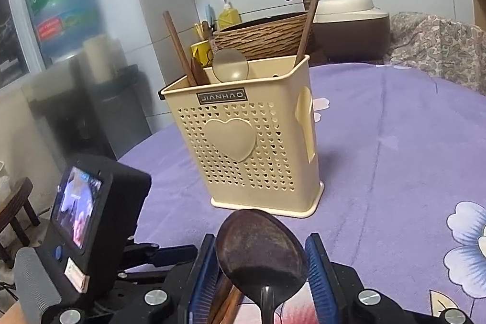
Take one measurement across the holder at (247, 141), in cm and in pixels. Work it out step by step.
Actual size ≈ 13.6 cm
Edges: (188, 149), (314, 134)
Apparent size = √((314 − 188)² + (149 − 134)²) = 127 px
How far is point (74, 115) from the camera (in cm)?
94.1
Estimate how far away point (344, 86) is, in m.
0.578
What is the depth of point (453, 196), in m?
0.270
